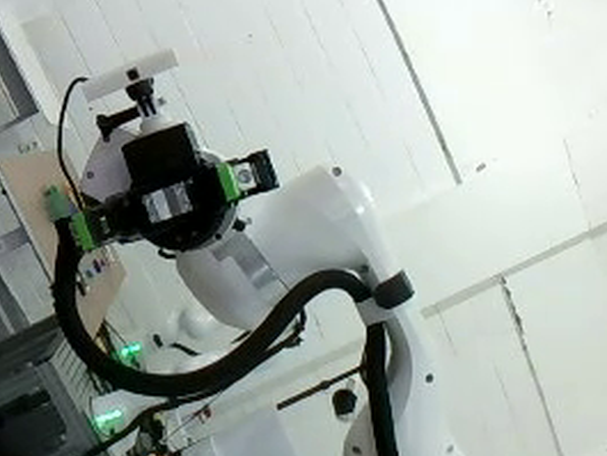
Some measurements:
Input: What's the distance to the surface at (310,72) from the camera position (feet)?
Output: approx. 13.6 feet
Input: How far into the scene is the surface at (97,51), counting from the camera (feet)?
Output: approx. 13.5 feet
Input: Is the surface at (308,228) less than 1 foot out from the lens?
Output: no
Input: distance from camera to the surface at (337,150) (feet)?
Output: approx. 13.8 feet
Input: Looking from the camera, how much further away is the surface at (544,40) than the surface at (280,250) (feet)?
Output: approx. 11.1 feet
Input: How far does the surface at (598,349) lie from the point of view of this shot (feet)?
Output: approx. 14.5 feet
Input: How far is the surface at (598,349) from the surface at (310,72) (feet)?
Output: approx. 7.1 feet
